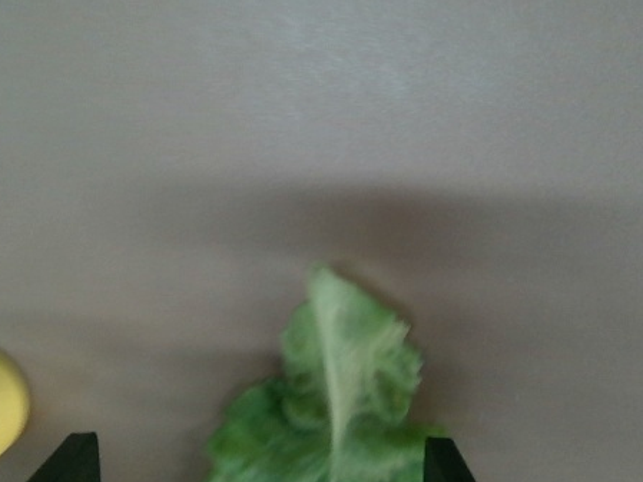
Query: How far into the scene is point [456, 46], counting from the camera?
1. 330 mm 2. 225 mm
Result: 2.
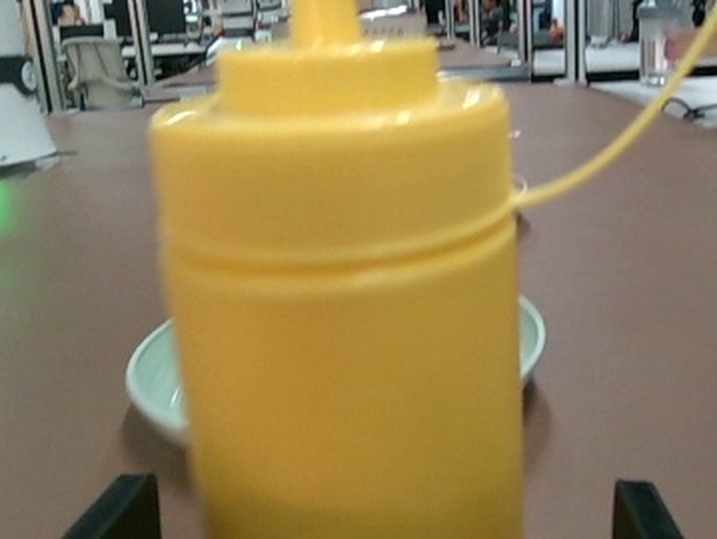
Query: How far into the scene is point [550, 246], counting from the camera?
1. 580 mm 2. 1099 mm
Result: 1.
